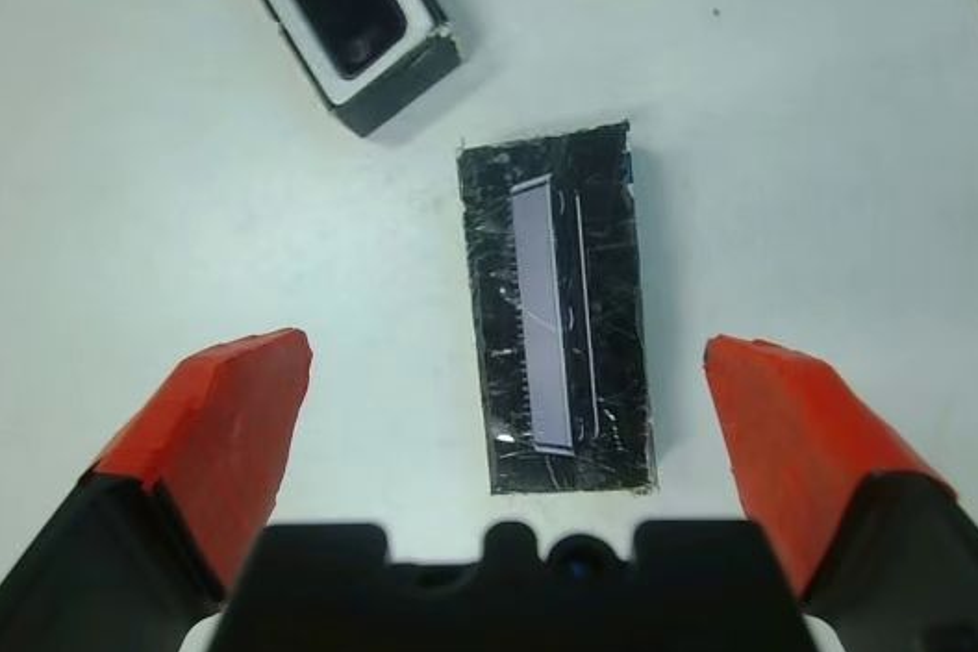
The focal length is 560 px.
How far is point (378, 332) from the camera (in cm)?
20.9
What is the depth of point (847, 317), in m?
0.176
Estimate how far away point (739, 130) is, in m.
0.176
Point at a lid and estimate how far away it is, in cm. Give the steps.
Location: (554, 330)
Edges: (542, 137), (574, 491)
Span in the image = √((574 - 542)² + (491 - 137)²) = 355 px
Actual span ≈ 10.8 cm
Depth = focal length · actual span / span in the image = 560 · 10.8 / 355 = 17.0 cm
